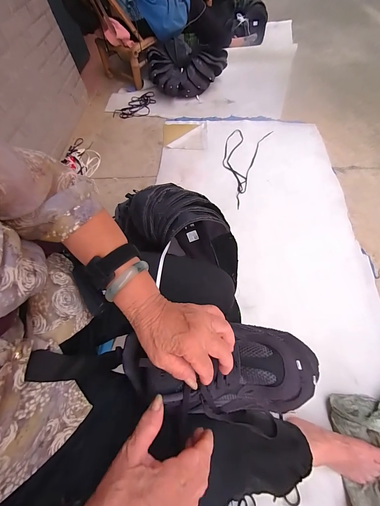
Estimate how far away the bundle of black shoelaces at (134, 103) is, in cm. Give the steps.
Edge pixels: (113, 114), (156, 100)
Real size: about 26.1 cm
Size in pixels = sqrt((156 - 113)^2 + (114 - 100)^2) = 45 px
Focal length: about 240 px
Depth = focal length * real size / size in pixels = 240 * 26.1 / 45 = 139.2 cm
